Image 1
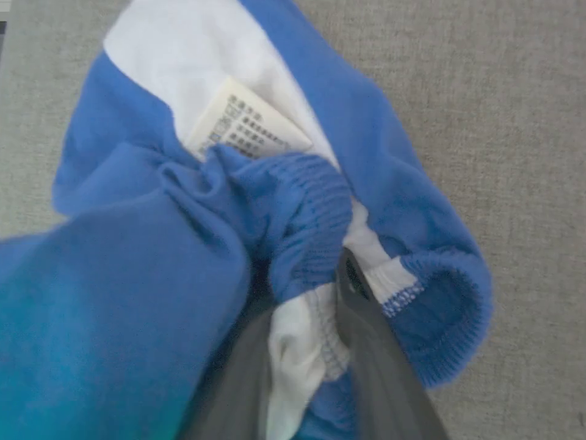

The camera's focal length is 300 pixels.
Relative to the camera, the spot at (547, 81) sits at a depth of 0.107 m.
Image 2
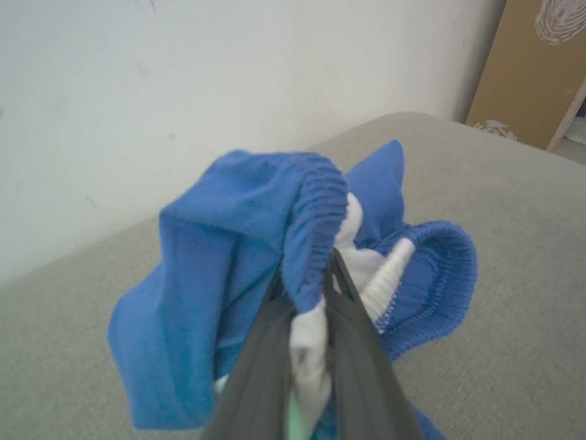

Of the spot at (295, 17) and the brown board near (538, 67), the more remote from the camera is the brown board near (538, 67).
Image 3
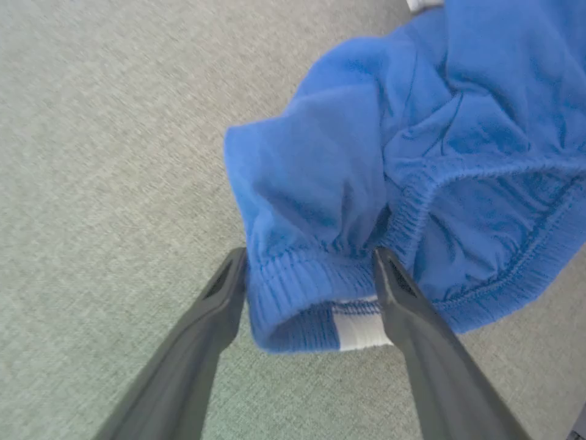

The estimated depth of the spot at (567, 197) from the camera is 0.112 m.
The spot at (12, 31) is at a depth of 0.181 m.
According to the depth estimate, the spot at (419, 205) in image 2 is 0.350 m from the camera.
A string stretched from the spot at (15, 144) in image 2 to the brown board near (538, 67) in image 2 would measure 1.063 m.
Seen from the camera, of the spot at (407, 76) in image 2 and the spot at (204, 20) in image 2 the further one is the spot at (407, 76) in image 2.
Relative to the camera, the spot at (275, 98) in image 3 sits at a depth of 0.154 m.
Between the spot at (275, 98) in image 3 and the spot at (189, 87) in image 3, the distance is 0.045 m.
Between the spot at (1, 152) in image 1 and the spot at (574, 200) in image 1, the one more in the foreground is the spot at (574, 200) in image 1.
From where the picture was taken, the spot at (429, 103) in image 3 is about 0.114 m away.
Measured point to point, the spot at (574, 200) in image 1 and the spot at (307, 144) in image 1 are 0.103 m apart.
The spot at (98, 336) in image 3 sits 0.121 m from the camera.
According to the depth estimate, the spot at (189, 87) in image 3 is 0.158 m from the camera.
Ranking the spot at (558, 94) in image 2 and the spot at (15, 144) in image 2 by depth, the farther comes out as the spot at (558, 94) in image 2.
